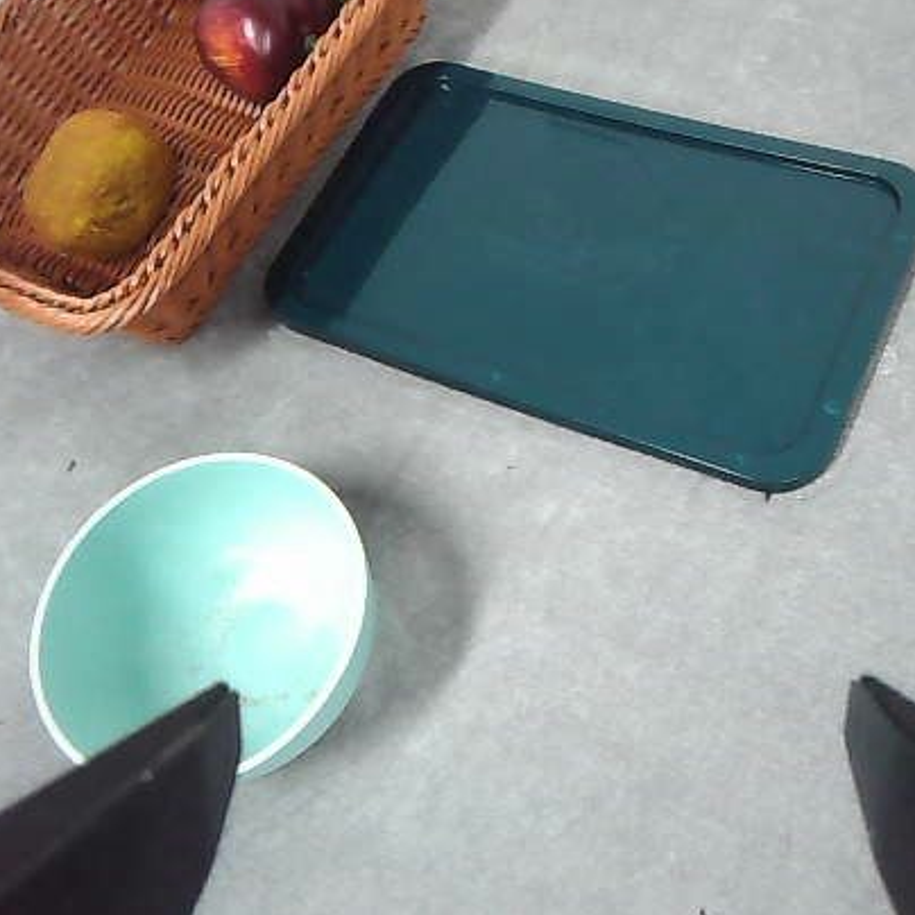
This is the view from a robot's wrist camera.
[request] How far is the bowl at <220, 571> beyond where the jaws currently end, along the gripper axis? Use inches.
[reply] 10.4 inches
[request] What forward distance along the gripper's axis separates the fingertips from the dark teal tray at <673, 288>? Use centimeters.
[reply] 32.8 centimeters
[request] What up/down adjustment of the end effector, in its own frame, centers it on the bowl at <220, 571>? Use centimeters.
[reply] down 11.5 centimeters
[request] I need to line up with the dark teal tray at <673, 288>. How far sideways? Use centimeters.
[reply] right 5.5 centimeters
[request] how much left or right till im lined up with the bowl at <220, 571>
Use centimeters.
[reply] left 13.0 centimeters
